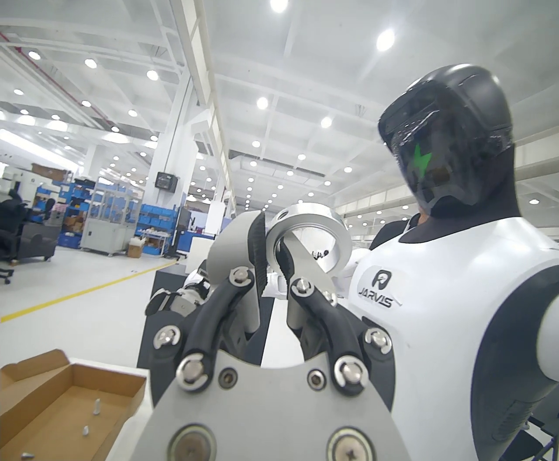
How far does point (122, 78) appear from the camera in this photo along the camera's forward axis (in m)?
5.09

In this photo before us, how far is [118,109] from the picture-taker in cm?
610.5

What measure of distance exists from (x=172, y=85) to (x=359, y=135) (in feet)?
16.24

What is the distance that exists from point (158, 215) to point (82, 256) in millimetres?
2066

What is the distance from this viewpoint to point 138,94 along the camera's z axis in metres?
5.54

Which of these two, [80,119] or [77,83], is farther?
[80,119]

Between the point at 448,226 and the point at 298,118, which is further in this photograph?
the point at 298,118

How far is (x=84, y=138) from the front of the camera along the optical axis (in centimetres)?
686.9

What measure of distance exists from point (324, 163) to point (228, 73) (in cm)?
394.0

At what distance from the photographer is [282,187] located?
26.799 ft

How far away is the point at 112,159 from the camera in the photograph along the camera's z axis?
7297 millimetres

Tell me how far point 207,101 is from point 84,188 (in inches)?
182.77

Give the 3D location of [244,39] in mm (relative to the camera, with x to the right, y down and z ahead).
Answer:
(-526, -3669, 3756)

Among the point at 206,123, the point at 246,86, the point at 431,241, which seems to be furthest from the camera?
the point at 206,123

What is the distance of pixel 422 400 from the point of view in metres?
0.22

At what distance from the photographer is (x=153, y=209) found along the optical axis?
5.93m

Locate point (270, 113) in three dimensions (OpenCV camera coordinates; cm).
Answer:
(-6.4, -316.3, 543.5)

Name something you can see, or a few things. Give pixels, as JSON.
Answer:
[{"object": "large metal ring", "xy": [338, 244]}]
